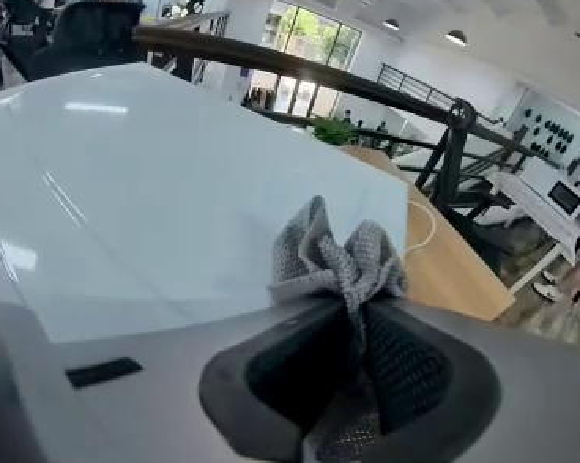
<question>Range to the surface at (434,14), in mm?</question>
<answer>4253 millimeters</answer>
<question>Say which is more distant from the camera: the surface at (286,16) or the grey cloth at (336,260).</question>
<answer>the surface at (286,16)</answer>
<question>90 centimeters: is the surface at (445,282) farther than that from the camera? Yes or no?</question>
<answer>no</answer>
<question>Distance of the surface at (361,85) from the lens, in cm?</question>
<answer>86.3 centimeters</answer>
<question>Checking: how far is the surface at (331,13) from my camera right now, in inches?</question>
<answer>198.1 inches</answer>
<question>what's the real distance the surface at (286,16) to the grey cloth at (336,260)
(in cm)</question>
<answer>790.2 centimeters</answer>
